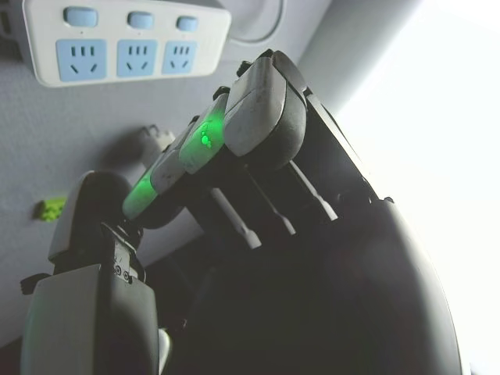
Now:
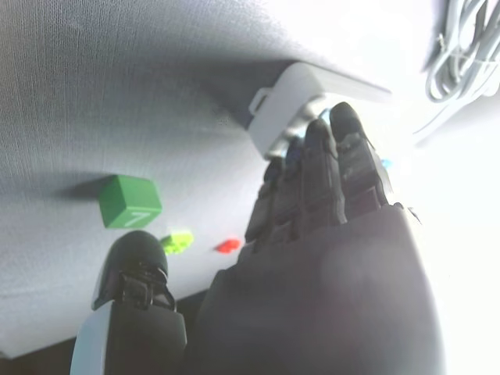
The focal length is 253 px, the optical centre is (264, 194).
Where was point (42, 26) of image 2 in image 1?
out of view
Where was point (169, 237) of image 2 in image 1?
[44, 203]
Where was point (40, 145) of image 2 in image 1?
out of view
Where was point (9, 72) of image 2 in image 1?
out of view
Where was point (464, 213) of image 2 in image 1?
[366, 119]
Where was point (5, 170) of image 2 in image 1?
out of view
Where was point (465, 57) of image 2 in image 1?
out of view
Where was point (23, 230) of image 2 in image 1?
out of view
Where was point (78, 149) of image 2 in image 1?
out of view
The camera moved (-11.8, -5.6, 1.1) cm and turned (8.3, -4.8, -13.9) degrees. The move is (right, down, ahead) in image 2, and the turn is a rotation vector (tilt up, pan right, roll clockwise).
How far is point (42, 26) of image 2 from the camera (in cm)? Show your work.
Same point in image 1: out of view, so can't triangulate
Estimated depth: about 9.1 cm
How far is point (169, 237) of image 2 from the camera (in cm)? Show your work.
Same point in image 1: (44, 203)
Lens distortion: small
Without the rotation = (44, 203) rotated by (-8.3, 4.8, 13.9) degrees = (78, 190)
Shift in x = 78 - 169 = -91 px
Pixels from centre = 78 - 264 = -186 px
Depth = (focal length * move right - pixels from centre * move ahead) / shift = (253 * (-11.8) - (-186) * 1.1) / (-91) = (-2985.4 - (-204.6)) / (-91) = -2780.8 / (-91) = 30.6 cm
